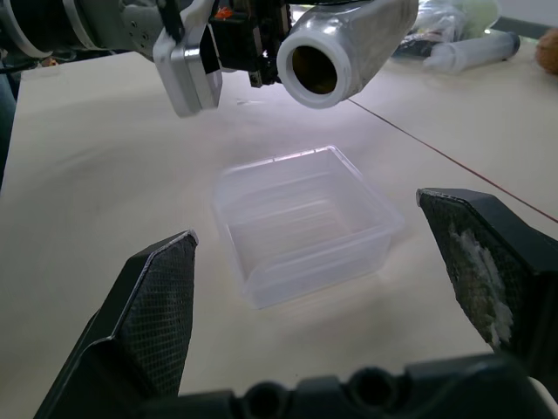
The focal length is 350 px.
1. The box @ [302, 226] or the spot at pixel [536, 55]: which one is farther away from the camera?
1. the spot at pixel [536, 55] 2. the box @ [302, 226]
1
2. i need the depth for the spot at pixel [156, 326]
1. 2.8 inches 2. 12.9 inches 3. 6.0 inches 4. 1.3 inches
1
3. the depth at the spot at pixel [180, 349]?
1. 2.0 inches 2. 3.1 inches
2
